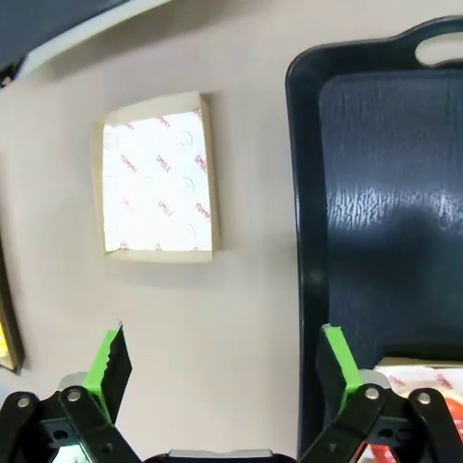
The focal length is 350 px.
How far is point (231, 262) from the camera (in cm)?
31.1
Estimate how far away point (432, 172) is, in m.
0.22
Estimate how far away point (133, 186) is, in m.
0.34
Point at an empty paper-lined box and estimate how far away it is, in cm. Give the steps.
Pixel: (157, 186)
Endpoints: (147, 100), (162, 263)
Size in the image = √((162 − 147)² + (263 − 100)²) = 164 px
Real size ≈ 15.3 cm
Depth = focal length × real size / size in the image = 350 × 15.3 / 164 = 32.7 cm
